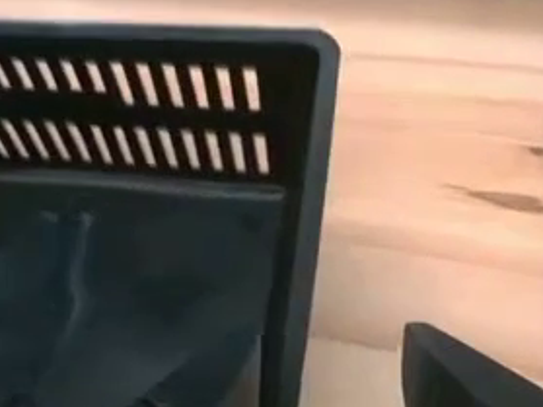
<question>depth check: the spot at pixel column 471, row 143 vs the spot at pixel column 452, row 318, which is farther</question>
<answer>the spot at pixel column 471, row 143</answer>
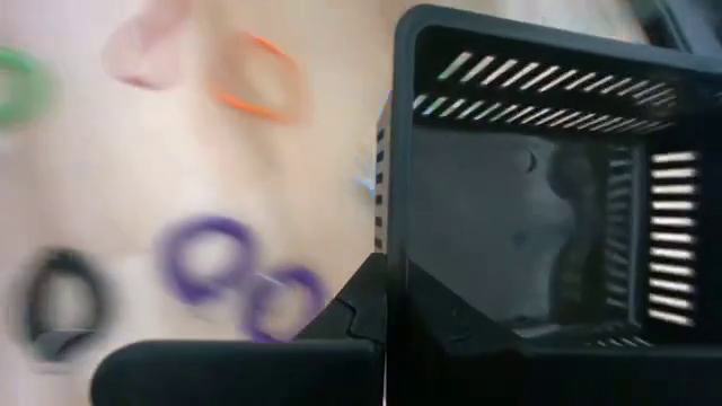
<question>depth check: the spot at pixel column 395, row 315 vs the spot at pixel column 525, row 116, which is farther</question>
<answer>the spot at pixel column 525, row 116</answer>
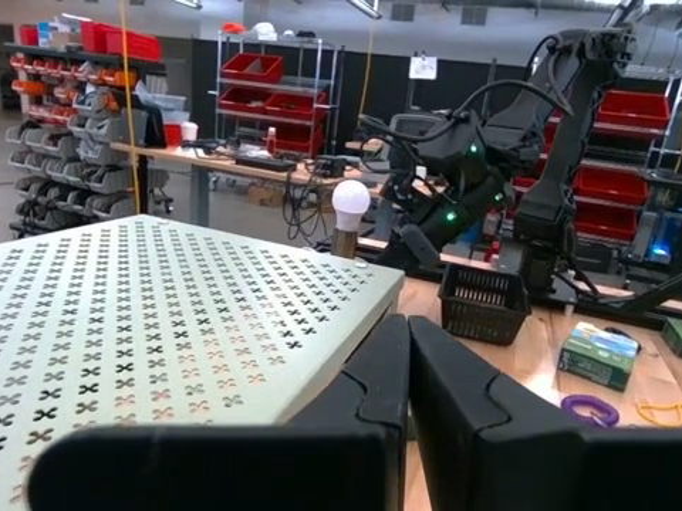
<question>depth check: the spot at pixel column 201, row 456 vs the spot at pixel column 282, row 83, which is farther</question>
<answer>the spot at pixel column 282, row 83</answer>
